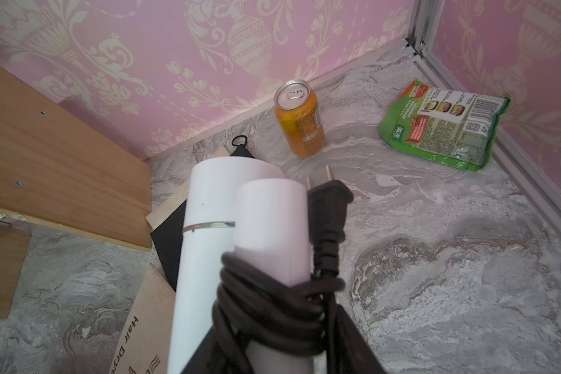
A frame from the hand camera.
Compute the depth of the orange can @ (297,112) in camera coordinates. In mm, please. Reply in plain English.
309mm from the camera.
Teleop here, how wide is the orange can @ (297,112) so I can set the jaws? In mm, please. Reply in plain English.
61mm, roughly.
